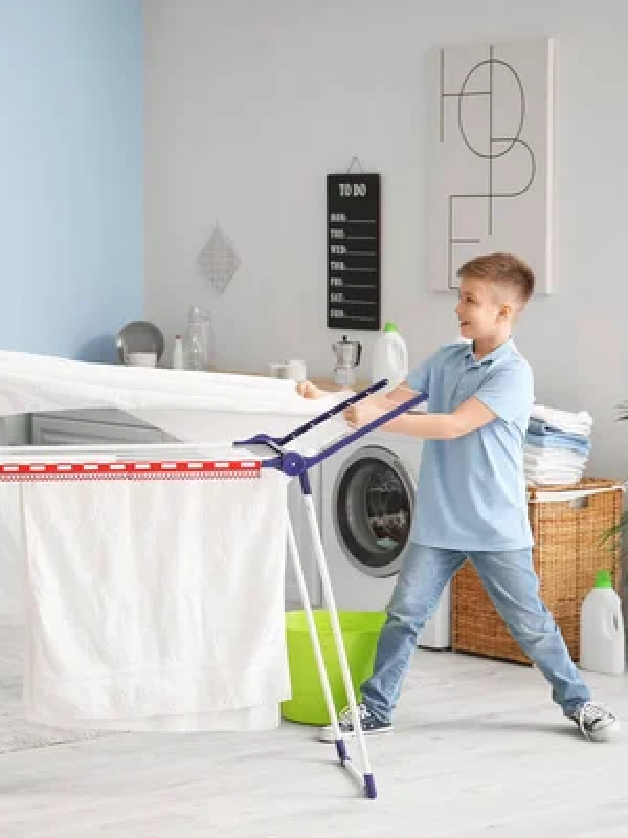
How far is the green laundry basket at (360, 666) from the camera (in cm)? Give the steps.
Edges: (321, 608), (321, 726)
True span ≈ 30.9 cm
Span in pixels = 726 - 608 = 118 px
Focal length ≈ 1930 px
Depth = focal length · true span / span in pixels = 1930 · 30.9 / 118 = 505.4 cm
